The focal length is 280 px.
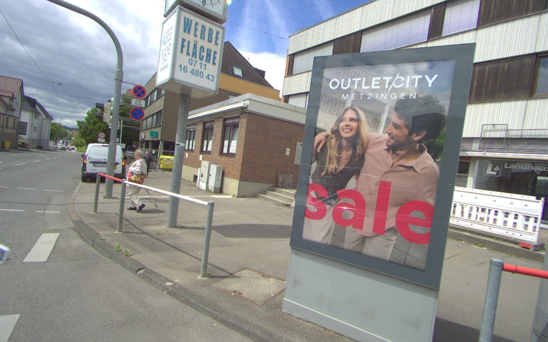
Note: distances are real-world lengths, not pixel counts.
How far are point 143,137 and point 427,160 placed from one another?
40.2m

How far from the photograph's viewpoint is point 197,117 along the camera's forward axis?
16953 millimetres

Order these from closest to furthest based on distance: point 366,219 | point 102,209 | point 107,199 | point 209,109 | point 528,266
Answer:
1. point 366,219
2. point 528,266
3. point 102,209
4. point 107,199
5. point 209,109

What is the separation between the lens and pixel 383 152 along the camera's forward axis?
8.47ft

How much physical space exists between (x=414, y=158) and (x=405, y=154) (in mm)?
81

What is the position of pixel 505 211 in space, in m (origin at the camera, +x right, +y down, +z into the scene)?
(5.48, 0.76, 6.69)

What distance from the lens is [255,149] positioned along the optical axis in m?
12.1

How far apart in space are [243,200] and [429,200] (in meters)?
9.18

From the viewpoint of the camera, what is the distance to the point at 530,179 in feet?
56.2

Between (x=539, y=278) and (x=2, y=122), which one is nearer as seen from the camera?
(x=539, y=278)

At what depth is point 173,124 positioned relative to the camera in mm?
28535

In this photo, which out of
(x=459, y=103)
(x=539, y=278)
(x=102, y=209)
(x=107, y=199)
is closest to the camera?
(x=459, y=103)

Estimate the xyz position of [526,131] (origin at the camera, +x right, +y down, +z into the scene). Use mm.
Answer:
(9170, -1648, 10271)

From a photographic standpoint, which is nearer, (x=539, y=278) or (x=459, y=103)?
(x=459, y=103)

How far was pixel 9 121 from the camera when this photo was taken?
150ft

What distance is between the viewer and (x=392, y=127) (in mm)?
2537

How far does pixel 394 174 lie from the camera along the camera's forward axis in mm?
2529

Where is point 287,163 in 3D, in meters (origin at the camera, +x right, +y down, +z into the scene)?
(0.56, -0.68, 13.07)

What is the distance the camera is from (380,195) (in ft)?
8.46

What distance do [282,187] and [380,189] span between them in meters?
10.3

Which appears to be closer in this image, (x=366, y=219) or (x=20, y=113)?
(x=366, y=219)

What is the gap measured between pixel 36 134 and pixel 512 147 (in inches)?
3806

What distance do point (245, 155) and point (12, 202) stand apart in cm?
738
